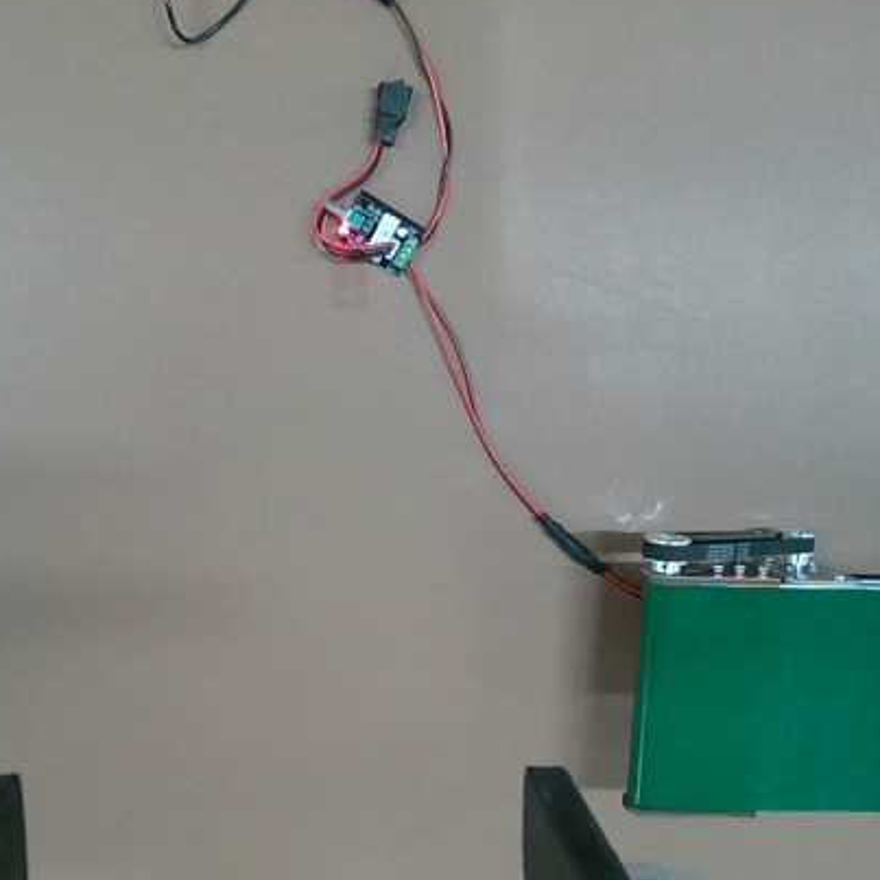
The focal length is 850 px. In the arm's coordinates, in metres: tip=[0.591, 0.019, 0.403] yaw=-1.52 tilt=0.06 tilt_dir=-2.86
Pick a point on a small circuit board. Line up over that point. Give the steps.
Small circuit board: at (372, 221)
Going straight down, the gripper lands at: (308, 471)
Gap right in the picture ≈ 0.044 m
Gap up in the picture ≈ 0.162 m
Picture right, in the arm's axes = (cos(yaw), sin(yaw)) = (cos(-1.52), sin(-1.52)) = (0.051, -0.999)
Picture up, in the arm's axes = (-sin(yaw), cos(yaw)) = (0.999, 0.051)
Move = gap right × picture right + gap up × picture up = 0.044 × (0.051, -0.999) + 0.162 × (0.999, 0.051) = (0.164, -0.036) m
Goal = tip + move = (0.591, 0.019) + (0.164, -0.036) = (0.755, -0.017) m
Length of the move = √(0.164² + (-0.036)²) = 0.168 m
Lined up already (within 0.02 m)? 0.168 ≥ 0.02, so no
